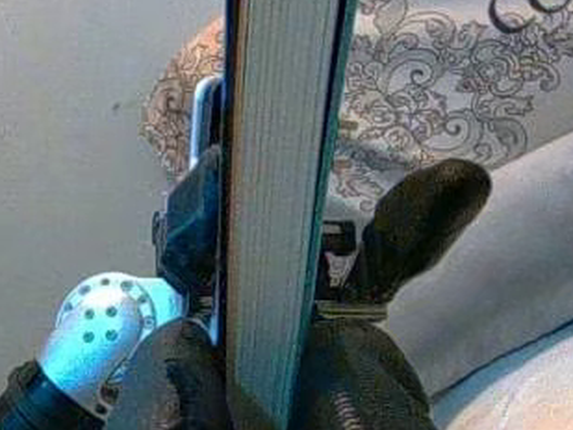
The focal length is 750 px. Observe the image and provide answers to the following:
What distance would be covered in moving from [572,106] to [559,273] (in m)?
0.299

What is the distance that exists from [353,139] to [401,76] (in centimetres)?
9.6

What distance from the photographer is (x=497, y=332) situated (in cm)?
72.5

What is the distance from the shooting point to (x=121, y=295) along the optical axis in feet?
1.065

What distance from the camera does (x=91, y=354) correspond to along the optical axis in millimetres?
321

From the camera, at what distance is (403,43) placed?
0.983 meters

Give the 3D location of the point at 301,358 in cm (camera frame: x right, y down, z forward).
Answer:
(0.2, 1.5, 7.7)

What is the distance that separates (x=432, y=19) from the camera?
0.975m

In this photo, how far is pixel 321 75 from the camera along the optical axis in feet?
0.220

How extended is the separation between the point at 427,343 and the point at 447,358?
0.025 metres

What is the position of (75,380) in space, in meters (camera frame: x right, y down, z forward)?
(-0.095, 0.075, 0.325)

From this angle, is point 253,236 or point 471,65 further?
point 471,65

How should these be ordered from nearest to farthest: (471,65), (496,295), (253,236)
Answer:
(253,236)
(496,295)
(471,65)

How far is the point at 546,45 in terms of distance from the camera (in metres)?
0.941

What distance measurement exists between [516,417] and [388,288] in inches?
19.64

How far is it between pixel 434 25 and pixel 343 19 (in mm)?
949

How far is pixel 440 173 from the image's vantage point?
19.7 cm

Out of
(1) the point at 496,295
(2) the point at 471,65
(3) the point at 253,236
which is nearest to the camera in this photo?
(3) the point at 253,236

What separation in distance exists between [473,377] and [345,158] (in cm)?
34.5

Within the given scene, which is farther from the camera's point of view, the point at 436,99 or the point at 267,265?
the point at 436,99

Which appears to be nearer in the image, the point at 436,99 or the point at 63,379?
the point at 63,379

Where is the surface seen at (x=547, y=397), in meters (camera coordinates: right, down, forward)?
(0.221, 0.157, 0.655)

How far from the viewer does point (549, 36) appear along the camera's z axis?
941 millimetres
